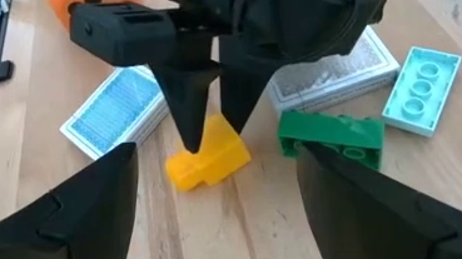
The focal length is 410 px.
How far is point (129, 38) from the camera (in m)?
0.178
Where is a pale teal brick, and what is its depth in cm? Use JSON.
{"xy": [418, 86], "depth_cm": 27.8}
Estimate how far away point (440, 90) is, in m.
0.272
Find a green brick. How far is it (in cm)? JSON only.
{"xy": [334, 135], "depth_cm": 25.4}
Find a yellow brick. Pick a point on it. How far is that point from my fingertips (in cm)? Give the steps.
Where the fingertips would meet: pixel (217, 157), depth ≈ 10.9 cm
Yellow brick: pixel (207, 162), depth ≈ 28.0 cm
Forward = object depth - fingertip depth = 28.0 - 10.9 = 17.1 cm
Right of the fingertips ≈ 1.0 cm
Down from the fingertips ≈ 3.3 cm
Straight-line distance = √(forward² + right² + down²) = √(17.1² + 1.0² + 3.3²) = 17.4 cm
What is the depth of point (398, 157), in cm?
26.4
